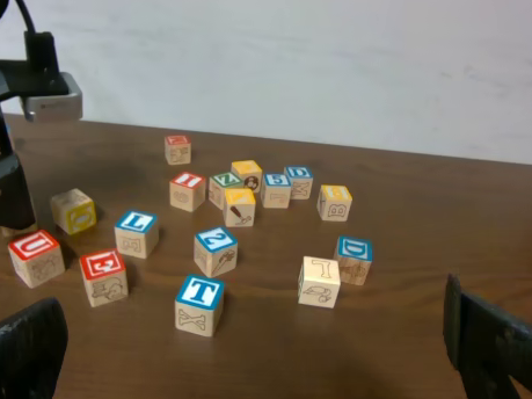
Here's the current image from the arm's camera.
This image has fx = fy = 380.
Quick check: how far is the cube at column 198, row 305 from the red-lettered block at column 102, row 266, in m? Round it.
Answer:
0.09 m
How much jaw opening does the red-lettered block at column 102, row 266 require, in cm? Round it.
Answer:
3 cm
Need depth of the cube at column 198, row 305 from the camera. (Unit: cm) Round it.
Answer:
27 cm
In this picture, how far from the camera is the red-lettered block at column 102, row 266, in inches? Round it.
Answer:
12 in
